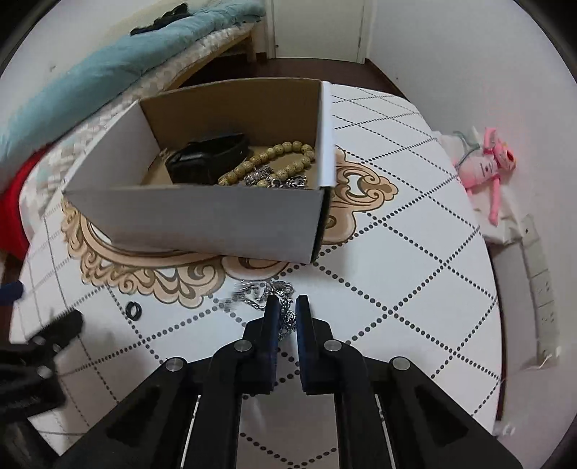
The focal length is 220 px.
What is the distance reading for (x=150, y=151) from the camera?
18.6cm

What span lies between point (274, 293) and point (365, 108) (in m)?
0.26

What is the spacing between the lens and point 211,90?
0.14 m

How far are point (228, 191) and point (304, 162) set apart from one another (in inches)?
4.21

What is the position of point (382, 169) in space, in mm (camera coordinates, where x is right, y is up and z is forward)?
(88, 70, 184)

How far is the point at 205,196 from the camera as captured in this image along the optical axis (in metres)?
0.09

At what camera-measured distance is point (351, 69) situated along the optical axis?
140.7 centimetres

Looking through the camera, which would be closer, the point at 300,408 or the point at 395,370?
the point at 395,370

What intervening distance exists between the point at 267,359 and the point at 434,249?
0.14 meters

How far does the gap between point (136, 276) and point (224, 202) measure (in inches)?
4.24

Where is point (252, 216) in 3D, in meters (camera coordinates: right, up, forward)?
(-0.016, 0.013, 0.101)

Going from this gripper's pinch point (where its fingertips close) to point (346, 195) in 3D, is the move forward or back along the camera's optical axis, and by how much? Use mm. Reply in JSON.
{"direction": "forward", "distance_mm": 39}

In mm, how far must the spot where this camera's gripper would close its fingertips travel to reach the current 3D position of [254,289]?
24

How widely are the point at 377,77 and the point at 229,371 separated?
2.08 metres

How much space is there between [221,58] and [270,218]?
250.1 cm

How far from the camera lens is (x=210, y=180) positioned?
16.3 cm

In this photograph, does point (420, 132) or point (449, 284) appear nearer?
point (449, 284)

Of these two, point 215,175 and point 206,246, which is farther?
point 215,175

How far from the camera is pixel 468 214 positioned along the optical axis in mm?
161

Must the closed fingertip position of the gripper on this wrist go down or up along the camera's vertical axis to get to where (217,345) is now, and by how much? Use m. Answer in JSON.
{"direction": "down", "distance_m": 0.023}

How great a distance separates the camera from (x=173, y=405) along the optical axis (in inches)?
1.86

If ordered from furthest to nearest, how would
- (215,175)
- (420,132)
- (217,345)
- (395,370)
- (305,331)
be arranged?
(420,132), (215,175), (217,345), (305,331), (395,370)

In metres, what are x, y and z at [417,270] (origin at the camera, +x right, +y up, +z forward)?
(0.093, -0.018, 0.138)

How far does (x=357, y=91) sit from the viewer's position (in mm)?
269

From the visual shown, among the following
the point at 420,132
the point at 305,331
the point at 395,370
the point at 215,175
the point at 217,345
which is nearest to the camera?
the point at 395,370

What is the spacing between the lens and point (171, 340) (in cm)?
11.9

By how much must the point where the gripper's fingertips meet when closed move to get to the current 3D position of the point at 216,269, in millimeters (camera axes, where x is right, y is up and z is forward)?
(-48, 21, 13)
